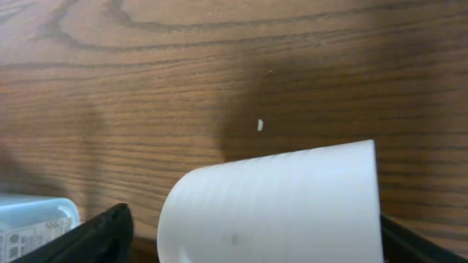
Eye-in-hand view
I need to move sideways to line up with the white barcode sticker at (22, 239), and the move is 5.4 in to the left.
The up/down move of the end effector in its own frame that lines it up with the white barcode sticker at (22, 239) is 2.3 in down.
